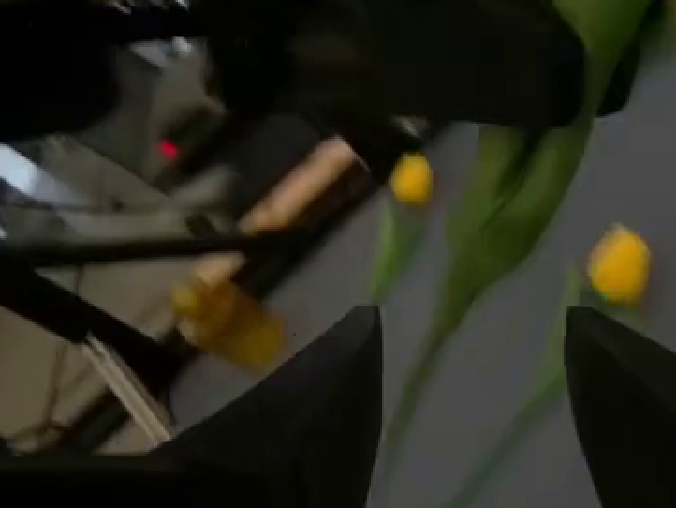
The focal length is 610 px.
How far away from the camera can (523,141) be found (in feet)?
0.304

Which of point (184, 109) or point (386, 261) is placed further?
point (184, 109)

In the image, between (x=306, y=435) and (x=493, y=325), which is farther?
(x=493, y=325)

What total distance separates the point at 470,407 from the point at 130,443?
1.535 feet

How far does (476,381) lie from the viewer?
440 millimetres

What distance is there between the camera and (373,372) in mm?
95

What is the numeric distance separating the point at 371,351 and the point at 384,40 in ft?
0.166

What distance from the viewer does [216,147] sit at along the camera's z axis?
1068mm

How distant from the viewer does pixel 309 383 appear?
76 mm

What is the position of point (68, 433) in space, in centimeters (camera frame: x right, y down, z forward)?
(-32.6, 21.9, 80.5)

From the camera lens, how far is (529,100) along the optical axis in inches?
3.17

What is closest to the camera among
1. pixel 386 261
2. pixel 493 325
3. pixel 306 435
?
pixel 306 435

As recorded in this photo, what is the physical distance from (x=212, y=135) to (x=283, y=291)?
45.5 centimetres

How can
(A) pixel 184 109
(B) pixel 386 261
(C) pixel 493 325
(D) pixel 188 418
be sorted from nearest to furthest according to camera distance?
1. (C) pixel 493 325
2. (B) pixel 386 261
3. (D) pixel 188 418
4. (A) pixel 184 109

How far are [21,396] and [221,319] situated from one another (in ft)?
10.745

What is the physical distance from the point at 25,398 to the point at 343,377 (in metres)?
3.739

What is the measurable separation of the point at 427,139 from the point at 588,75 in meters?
0.603

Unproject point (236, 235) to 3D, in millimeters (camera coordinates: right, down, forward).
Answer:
(-108, -21, 690)

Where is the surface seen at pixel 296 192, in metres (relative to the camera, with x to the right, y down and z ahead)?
(-0.051, -0.081, 0.805)

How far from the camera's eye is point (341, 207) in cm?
69.1

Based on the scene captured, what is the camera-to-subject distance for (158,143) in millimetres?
1109

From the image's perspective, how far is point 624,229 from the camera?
420mm

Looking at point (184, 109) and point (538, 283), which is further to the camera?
point (184, 109)
